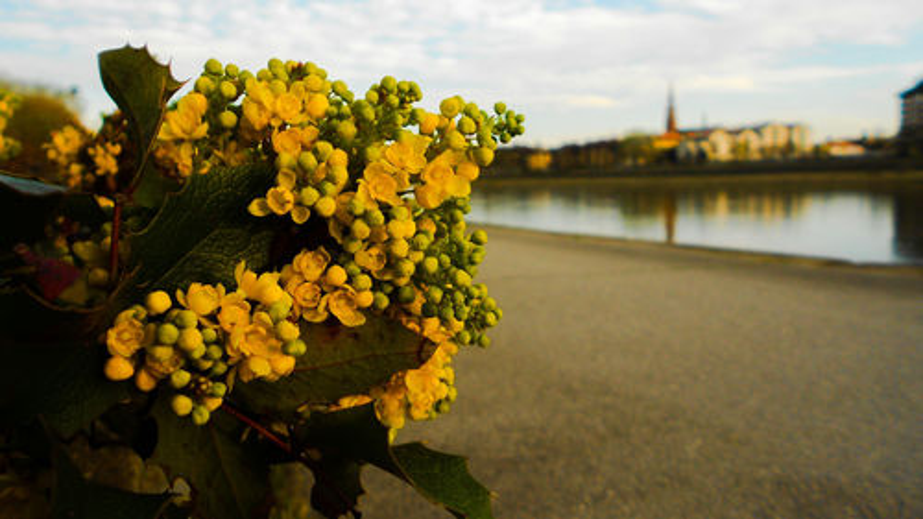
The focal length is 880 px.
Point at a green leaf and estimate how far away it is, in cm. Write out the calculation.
Location: (338, 364)
Opposite edges: (239, 399), (418, 335)
Apparent span = sqrt((418 - 239)^2 + (399 - 335)^2) = 190 px
Actual span ≈ 5.0 cm
Depth = focal length * actual span / apparent span = 880 * 5.0 / 190 = 23.2 cm
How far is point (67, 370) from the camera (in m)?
0.201
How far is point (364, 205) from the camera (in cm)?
21.5
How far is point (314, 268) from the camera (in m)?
0.218
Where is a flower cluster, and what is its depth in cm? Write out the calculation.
Location: (342, 207)
Opposite edges: (143, 388), (464, 100)
Apparent span = sqrt((464 - 143)^2 + (388 - 100)^2) = 431 px
Actual span ≈ 11.5 cm
Depth = focal length * actual span / apparent span = 880 * 11.5 / 431 = 23.5 cm
